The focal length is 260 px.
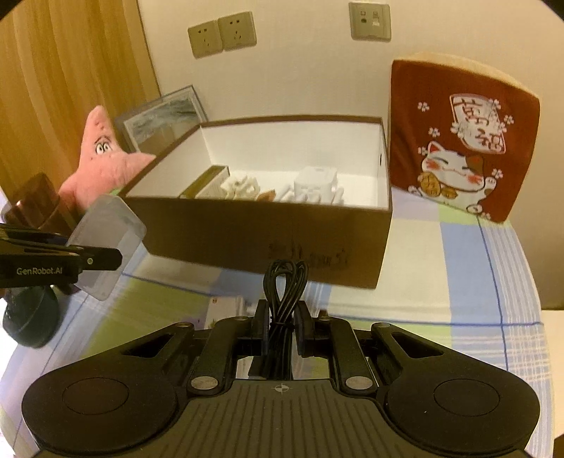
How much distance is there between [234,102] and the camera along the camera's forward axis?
0.590m

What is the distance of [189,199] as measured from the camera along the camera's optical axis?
0.262 meters

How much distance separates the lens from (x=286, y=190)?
1.473 ft

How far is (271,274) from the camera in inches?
5.85

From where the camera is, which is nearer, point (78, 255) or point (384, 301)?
point (78, 255)

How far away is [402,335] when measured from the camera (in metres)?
0.080

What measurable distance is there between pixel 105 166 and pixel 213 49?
379 mm

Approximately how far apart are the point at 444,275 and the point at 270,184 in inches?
12.81

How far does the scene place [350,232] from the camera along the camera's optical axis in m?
0.237

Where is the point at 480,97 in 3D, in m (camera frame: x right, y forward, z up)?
(0.264, 0.233, 0.194)

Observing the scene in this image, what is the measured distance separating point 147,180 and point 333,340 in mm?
381

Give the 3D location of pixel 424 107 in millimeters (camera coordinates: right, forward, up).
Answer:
(204, 298, 194)

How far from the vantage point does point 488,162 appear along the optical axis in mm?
281

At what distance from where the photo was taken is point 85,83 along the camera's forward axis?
36.0 cm

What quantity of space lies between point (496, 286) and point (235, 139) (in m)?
0.495

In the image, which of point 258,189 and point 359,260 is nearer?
point 359,260

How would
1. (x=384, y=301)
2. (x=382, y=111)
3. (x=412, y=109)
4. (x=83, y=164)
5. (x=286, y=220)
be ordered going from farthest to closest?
(x=382, y=111) → (x=83, y=164) → (x=412, y=109) → (x=384, y=301) → (x=286, y=220)
